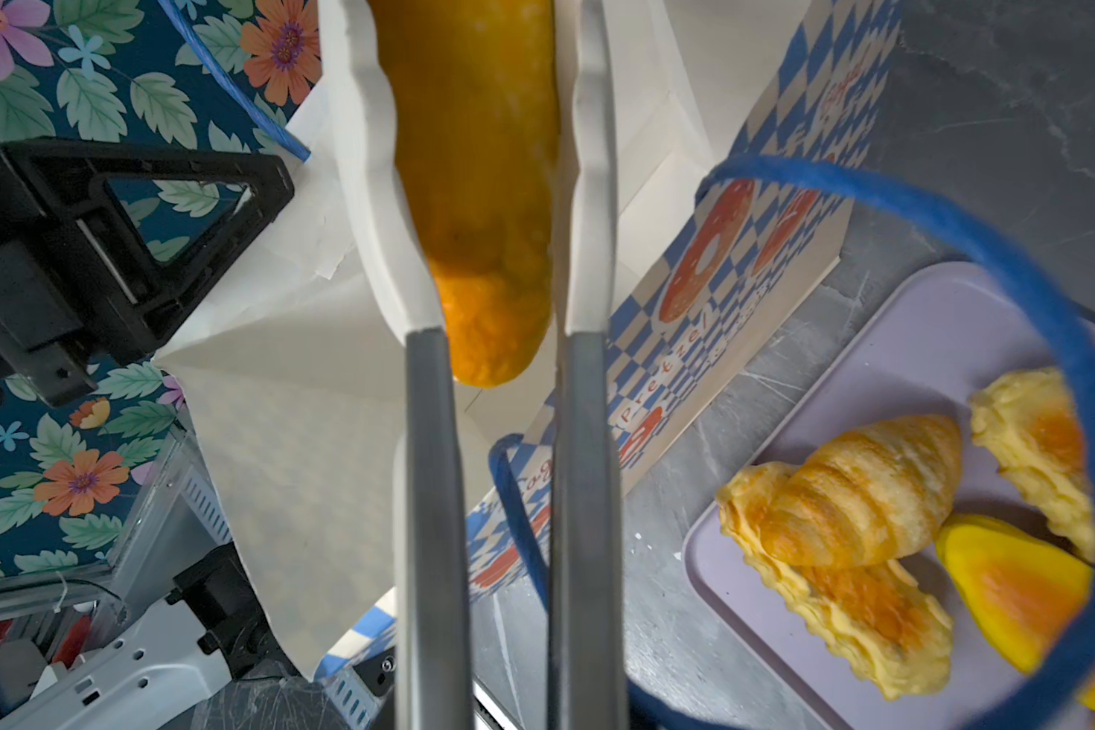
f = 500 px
the croissant at (860, 509) distance from viewpoint ... 27.2 centimetres.
the croissant at (860, 509) length ... 11.7 centimetres.
the lilac tray at (945, 335) z-depth ... 32.4 centimetres.
the croissant-like pastry at (880, 623) camera range ... 28.9 centimetres.
true distance the croissant at (860, 509) to the croissant-like pastry at (880, 623) ... 7.2 centimetres.
